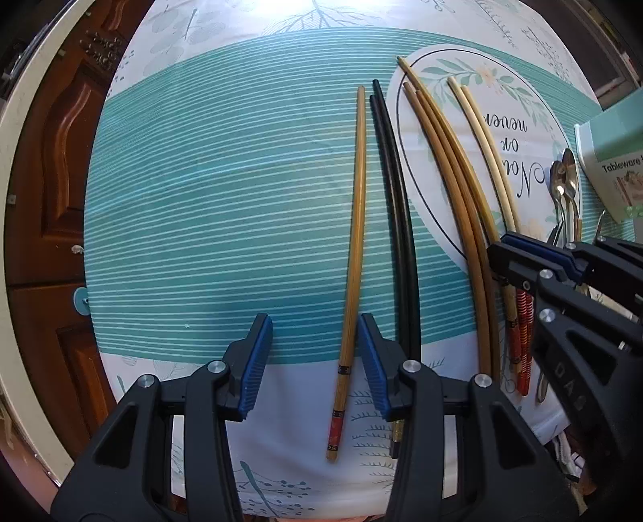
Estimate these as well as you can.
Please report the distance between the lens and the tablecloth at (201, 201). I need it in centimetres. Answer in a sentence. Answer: The camera sees the tablecloth at (201, 201) at a depth of 13.2 cm.
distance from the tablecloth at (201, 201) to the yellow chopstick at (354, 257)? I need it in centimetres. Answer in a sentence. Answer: The distance of the tablecloth at (201, 201) from the yellow chopstick at (354, 257) is about 9.3 cm.
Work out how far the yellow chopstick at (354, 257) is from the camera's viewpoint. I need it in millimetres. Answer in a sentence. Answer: Looking through the camera, the yellow chopstick at (354, 257) is about 126 mm away.
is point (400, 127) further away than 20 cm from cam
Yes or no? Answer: No.
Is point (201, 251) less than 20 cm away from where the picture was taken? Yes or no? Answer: Yes.
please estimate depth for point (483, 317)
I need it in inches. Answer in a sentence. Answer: The z-distance from the camera to point (483, 317) is 4.7 in.
